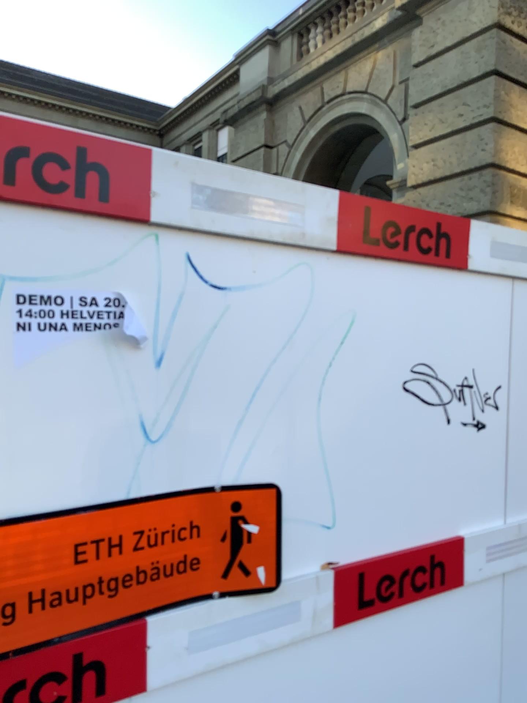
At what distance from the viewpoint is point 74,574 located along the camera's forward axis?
3.58ft

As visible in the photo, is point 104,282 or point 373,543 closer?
point 104,282

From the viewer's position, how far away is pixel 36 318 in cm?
107

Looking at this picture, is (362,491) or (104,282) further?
(362,491)

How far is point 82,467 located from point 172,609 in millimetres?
373

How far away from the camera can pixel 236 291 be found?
1319 millimetres

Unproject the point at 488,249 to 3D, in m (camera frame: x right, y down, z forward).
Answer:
(0.70, -0.29, 1.78)

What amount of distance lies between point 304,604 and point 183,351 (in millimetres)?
697

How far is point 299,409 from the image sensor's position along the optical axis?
142 cm

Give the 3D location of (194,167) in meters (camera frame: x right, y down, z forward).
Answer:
(-0.15, -0.39, 1.28)

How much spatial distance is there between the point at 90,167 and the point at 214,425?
60 centimetres

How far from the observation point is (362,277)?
1.54 metres

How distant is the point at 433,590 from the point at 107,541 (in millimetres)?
1032

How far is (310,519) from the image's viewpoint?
4.72 ft

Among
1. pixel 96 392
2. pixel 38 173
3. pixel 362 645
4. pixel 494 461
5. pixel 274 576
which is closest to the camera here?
pixel 38 173

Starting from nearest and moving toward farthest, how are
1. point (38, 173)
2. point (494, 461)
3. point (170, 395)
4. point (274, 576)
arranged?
point (38, 173), point (170, 395), point (274, 576), point (494, 461)

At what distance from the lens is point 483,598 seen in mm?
1842

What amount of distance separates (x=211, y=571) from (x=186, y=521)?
5.3 inches

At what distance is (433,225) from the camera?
5.52 feet

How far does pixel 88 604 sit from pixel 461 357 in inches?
49.1

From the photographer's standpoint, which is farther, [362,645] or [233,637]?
[362,645]

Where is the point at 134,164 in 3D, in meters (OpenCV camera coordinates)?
(-0.26, -0.37, 1.17)

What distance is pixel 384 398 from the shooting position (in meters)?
1.60
